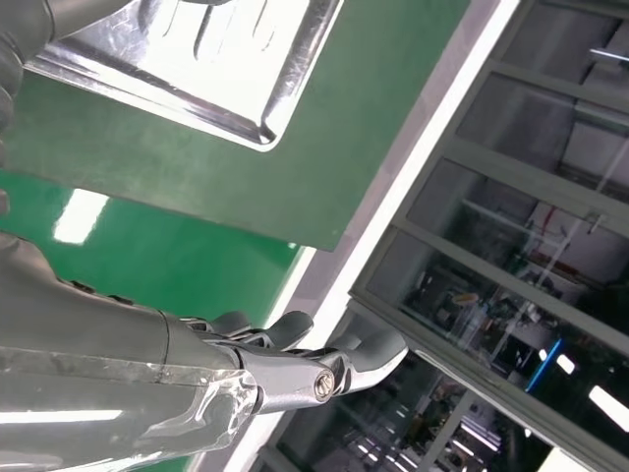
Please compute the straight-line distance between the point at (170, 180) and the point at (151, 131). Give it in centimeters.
About 5.5 cm apart.
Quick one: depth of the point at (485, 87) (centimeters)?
The point at (485, 87) sits about 253.0 cm away.
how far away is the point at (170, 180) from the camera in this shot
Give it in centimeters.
About 39.8 cm from the camera.
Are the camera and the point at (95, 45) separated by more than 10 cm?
Yes
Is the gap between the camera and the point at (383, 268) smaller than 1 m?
No
